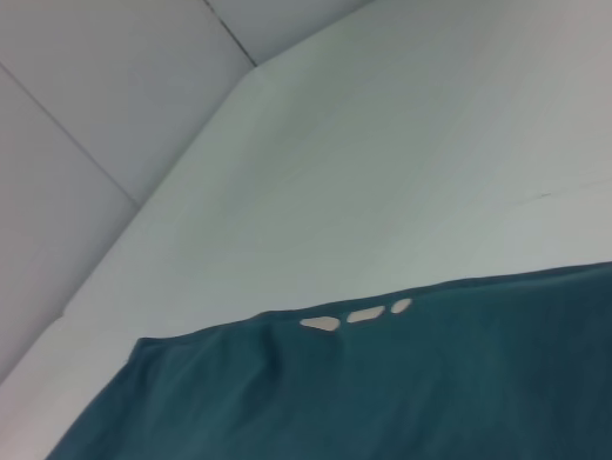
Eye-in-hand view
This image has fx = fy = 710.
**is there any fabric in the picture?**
yes, there's some fabric along the bottom.

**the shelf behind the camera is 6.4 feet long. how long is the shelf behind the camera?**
6.4 feet

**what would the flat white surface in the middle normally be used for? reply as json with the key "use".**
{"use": "putting things on"}

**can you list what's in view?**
there's a dark teal cloth with three pale patches near its edge, a plain white surface, and pale panels with thin lines between them at the upper left.

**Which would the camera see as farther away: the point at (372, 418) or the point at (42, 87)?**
The point at (42, 87).

